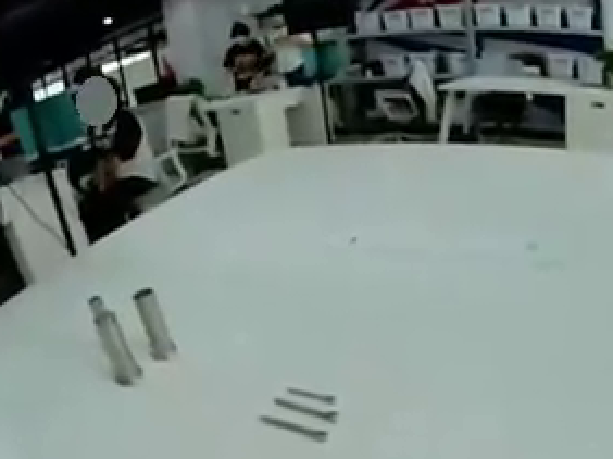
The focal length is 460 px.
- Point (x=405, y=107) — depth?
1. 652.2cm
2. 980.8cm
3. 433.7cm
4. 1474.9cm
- 3. 433.7cm
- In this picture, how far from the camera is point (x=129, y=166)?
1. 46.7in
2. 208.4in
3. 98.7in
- 3. 98.7in
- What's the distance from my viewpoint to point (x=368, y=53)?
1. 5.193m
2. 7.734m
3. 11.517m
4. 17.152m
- 1. 5.193m
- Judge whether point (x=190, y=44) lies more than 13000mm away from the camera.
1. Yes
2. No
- 2. No
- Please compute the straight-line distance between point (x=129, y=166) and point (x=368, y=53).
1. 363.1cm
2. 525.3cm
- 1. 363.1cm
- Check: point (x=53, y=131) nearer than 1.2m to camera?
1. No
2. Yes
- 1. No
